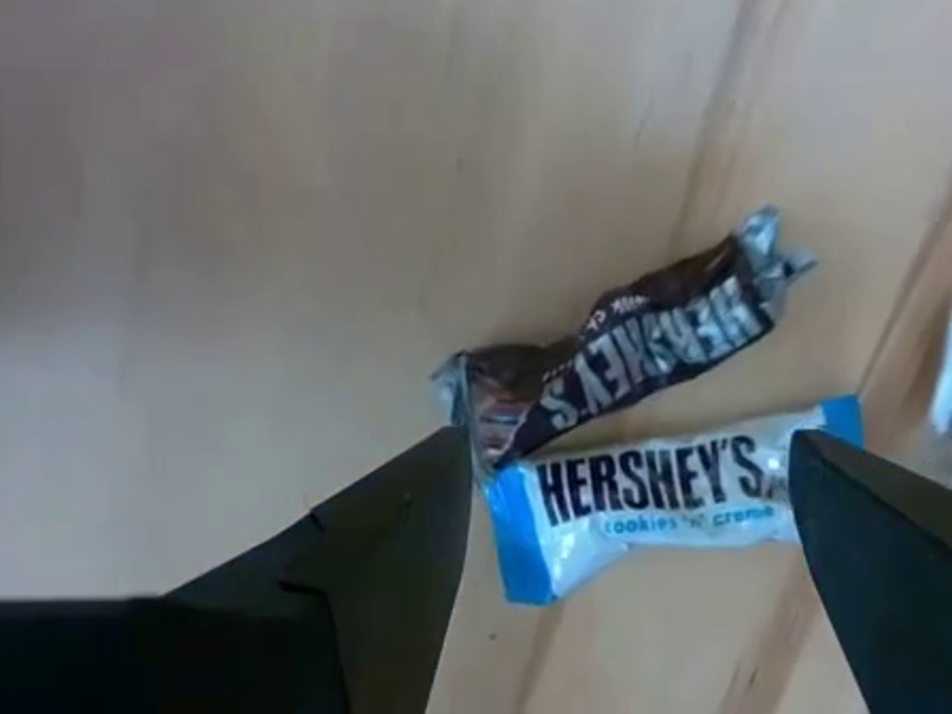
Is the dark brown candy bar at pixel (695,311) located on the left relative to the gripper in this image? No
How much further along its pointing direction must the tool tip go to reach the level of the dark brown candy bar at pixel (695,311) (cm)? 3.4 centimetres
